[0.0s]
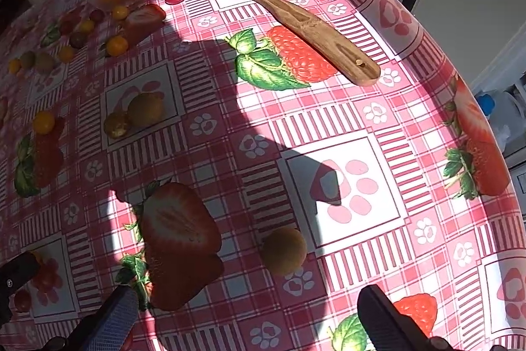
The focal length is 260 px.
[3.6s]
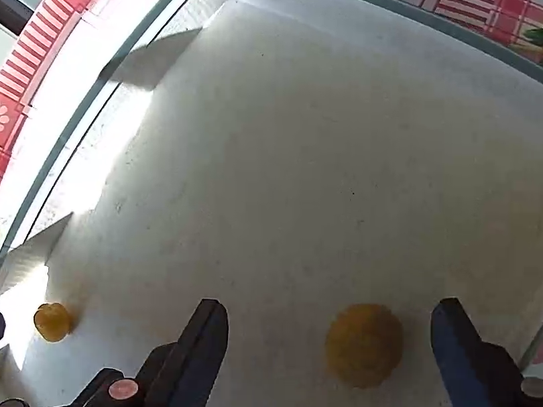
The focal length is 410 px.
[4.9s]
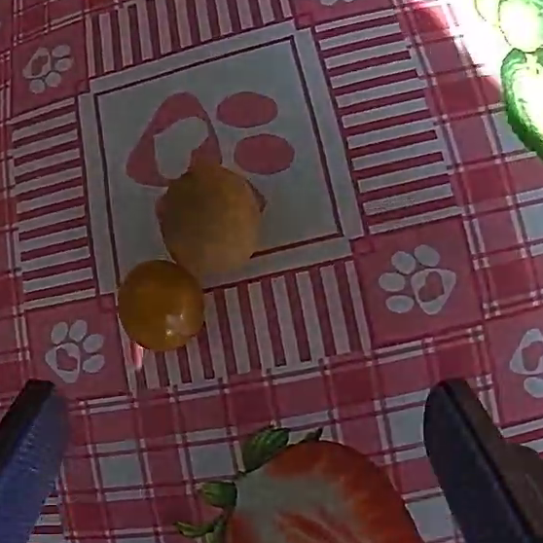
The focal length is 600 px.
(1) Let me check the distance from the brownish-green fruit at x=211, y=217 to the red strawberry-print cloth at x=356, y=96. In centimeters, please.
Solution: 5.5 centimeters
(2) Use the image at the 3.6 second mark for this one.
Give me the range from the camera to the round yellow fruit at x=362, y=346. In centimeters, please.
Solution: 11.9 centimeters, roughly.
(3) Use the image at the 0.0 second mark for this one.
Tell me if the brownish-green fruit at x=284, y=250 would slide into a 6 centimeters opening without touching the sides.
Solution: Yep.
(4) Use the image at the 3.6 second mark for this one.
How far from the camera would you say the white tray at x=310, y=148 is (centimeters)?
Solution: 16.5 centimeters from the camera.
